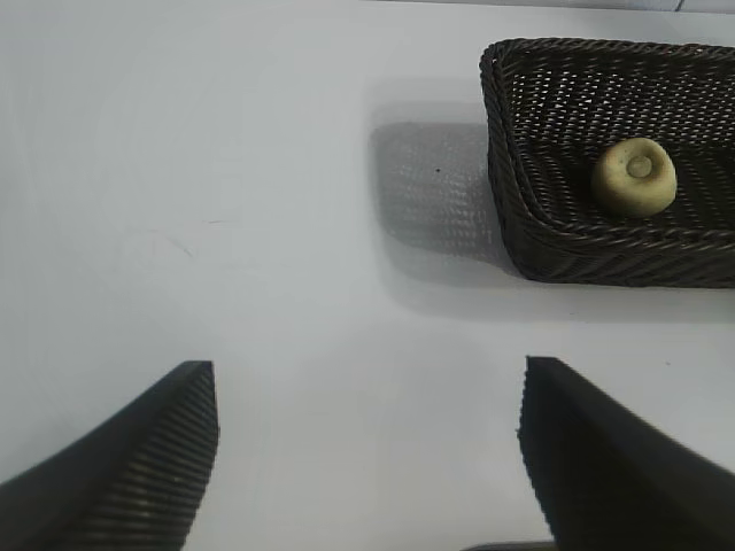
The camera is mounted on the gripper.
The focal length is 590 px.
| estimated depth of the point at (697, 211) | 48 centimetres |
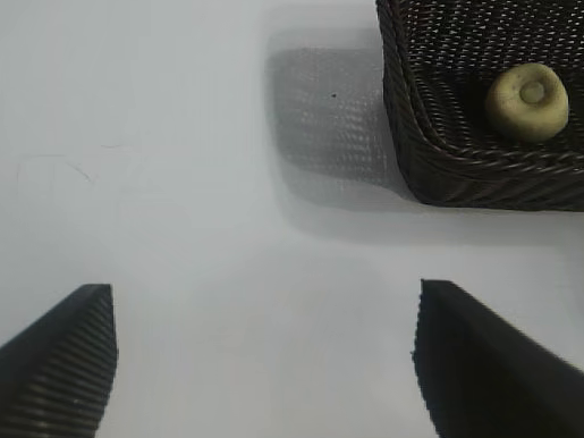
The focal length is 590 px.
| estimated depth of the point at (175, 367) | 35 centimetres |
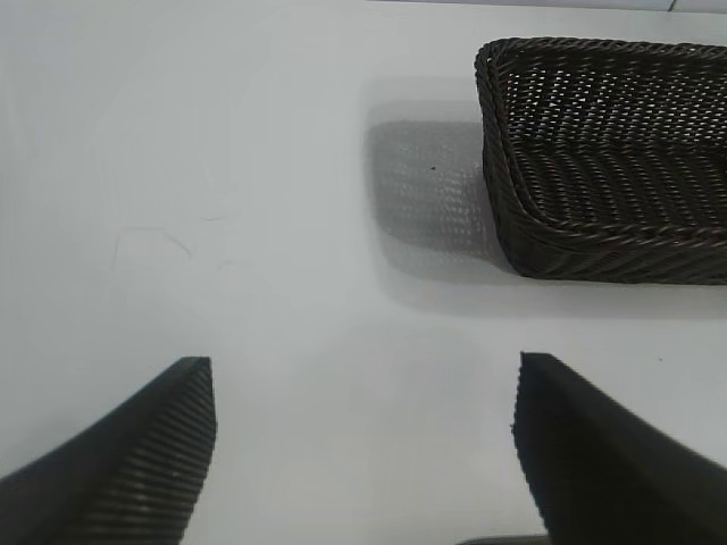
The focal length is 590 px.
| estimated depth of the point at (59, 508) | 7 centimetres |
